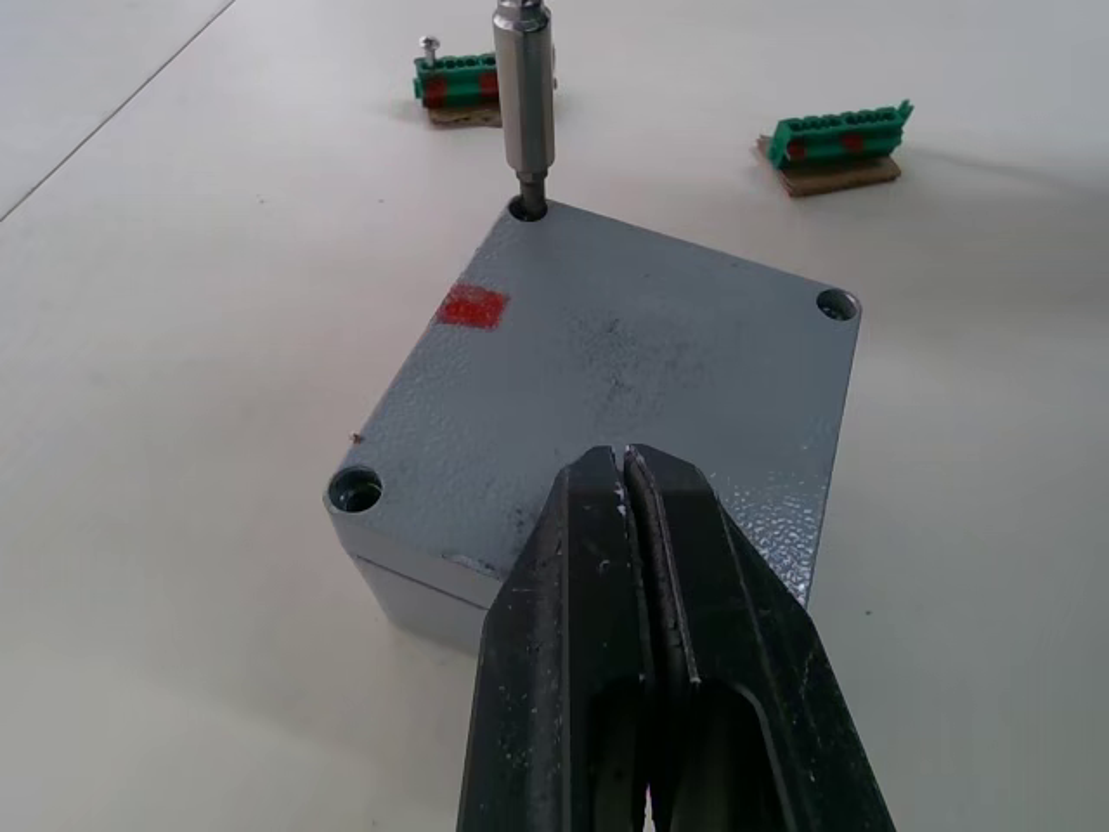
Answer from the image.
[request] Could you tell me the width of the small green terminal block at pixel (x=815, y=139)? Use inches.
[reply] 0.6
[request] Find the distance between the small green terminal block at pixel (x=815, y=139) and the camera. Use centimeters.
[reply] 23.3
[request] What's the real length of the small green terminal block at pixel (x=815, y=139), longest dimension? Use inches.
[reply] 1.8
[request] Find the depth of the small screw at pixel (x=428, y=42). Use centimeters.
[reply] 25.4
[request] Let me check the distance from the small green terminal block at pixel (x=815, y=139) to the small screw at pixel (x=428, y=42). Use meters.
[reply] 0.146
